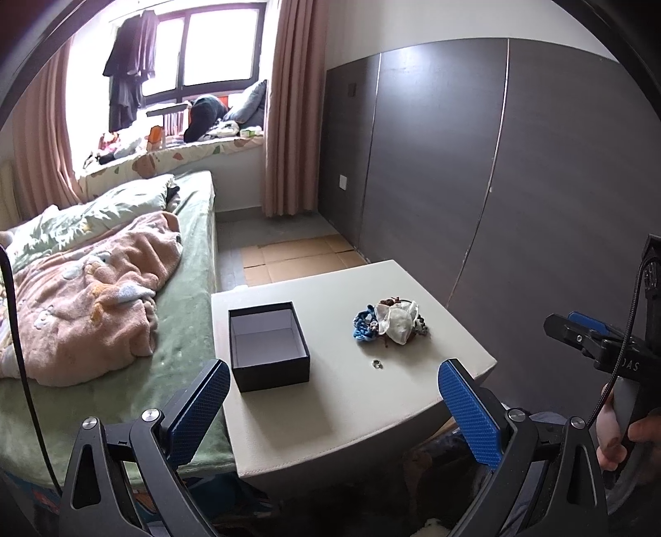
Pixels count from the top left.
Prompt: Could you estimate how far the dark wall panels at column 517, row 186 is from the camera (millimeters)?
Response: 545 mm

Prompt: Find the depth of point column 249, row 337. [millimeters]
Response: 401 mm

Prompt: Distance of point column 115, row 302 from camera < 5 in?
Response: No

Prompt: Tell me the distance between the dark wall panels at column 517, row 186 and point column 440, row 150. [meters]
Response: 0.34 m

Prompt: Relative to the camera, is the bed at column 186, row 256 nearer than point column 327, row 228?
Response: Yes

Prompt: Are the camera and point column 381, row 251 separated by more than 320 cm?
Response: No

